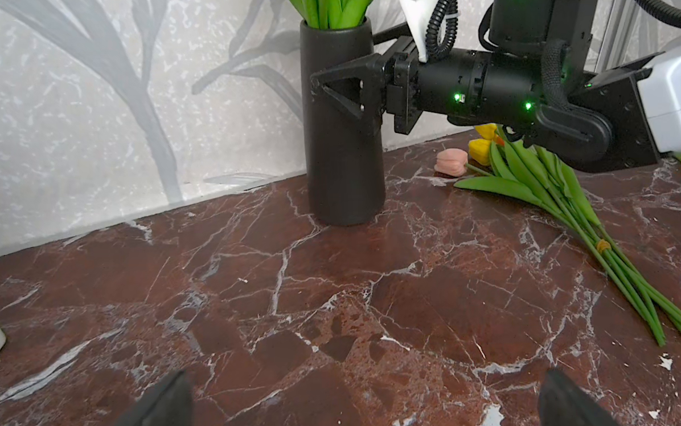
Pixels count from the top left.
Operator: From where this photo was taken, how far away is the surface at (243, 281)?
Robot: Approximately 41.5cm.
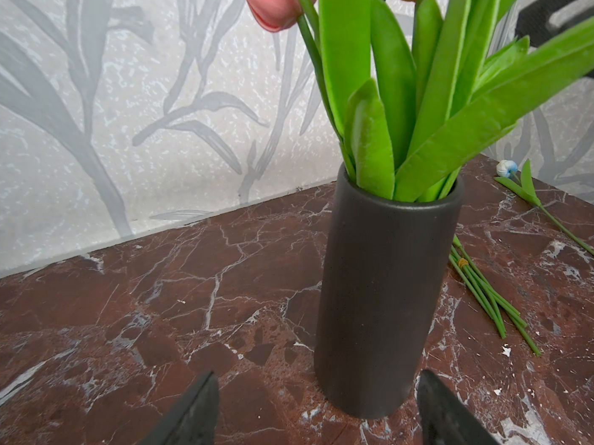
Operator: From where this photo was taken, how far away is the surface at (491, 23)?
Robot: Approximately 11.4cm.
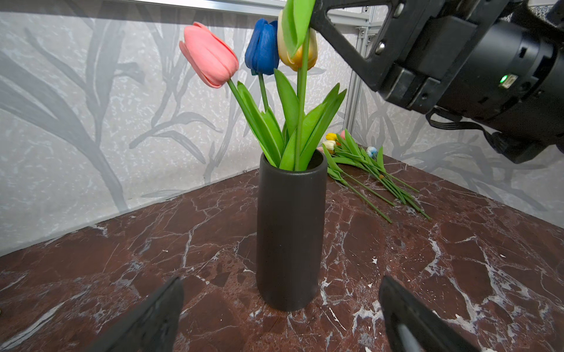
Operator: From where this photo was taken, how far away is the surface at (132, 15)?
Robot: Approximately 36.6cm.
